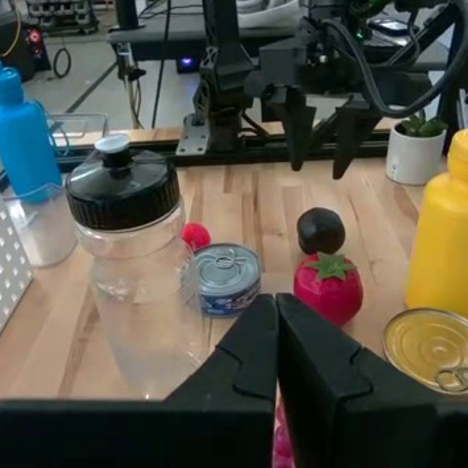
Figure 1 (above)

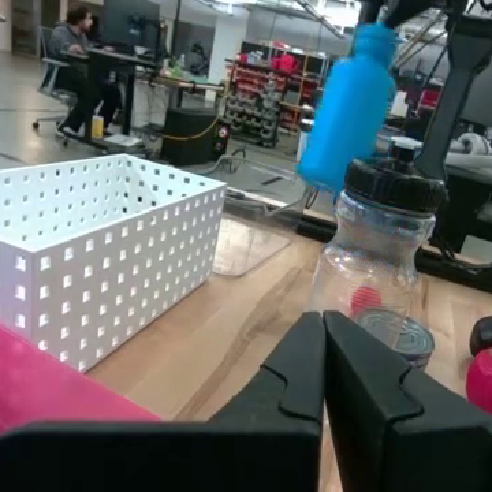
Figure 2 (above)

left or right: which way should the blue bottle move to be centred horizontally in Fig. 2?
left
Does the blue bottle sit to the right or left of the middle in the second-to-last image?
left
